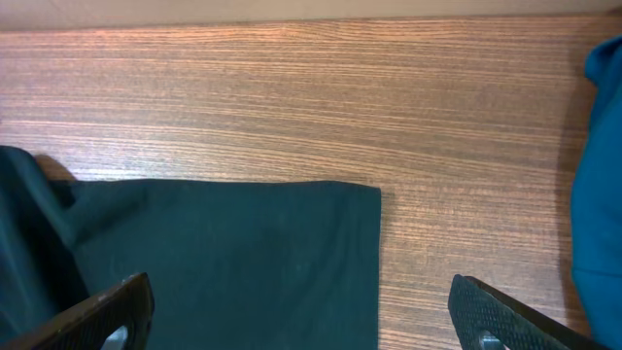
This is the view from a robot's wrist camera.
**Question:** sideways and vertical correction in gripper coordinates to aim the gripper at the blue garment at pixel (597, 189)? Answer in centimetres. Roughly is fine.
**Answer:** To center the blue garment at pixel (597, 189) on the tool axis, the gripper moves 18 cm to the right and 2 cm down.

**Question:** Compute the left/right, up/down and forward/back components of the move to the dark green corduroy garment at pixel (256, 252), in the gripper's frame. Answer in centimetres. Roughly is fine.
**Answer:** The gripper should go 4 cm to the left, 7 cm down and 11 cm forward.

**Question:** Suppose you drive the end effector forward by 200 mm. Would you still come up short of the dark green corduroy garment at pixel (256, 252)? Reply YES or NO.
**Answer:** NO

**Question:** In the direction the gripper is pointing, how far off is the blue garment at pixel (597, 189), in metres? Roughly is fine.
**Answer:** Still 0.11 m.

